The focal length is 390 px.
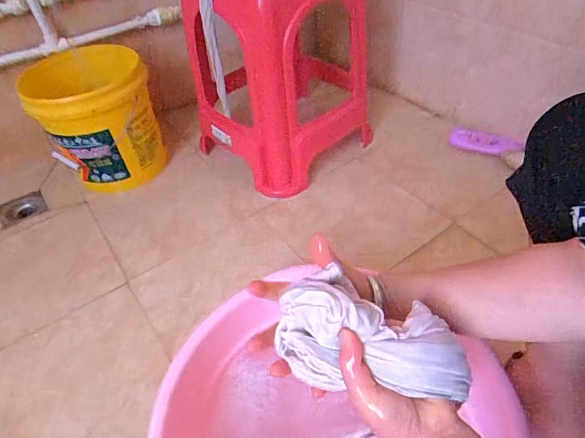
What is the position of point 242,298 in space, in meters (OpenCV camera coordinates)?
(-0.069, 0.110, 0.544)

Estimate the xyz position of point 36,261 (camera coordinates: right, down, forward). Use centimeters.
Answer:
(-54.9, 9.1, 84.4)

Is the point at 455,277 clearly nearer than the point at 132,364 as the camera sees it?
Yes

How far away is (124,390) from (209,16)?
26.95 inches

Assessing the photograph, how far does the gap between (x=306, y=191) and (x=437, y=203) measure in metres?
0.303

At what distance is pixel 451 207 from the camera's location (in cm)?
88.3

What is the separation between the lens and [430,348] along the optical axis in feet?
0.956

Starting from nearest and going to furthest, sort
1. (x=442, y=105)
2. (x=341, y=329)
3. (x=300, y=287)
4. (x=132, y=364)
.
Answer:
(x=341, y=329) → (x=300, y=287) → (x=132, y=364) → (x=442, y=105)

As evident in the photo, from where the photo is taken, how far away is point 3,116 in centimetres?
100.0

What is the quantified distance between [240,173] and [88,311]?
472 mm

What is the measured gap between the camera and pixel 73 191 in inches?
39.40

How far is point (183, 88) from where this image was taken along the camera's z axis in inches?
48.06

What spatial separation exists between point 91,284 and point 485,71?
1.068 metres

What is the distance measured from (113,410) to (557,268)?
0.617 meters

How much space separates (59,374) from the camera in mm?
657

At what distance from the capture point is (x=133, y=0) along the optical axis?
3.437 feet

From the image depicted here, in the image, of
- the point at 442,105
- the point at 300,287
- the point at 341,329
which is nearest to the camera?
the point at 341,329

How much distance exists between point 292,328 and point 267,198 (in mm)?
606

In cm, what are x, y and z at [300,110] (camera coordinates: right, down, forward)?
(2.5, -34.7, 126.1)

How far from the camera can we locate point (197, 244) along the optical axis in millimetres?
835

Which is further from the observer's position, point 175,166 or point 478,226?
point 175,166

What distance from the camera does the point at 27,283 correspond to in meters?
0.801

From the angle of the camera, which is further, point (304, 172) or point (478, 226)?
point (304, 172)
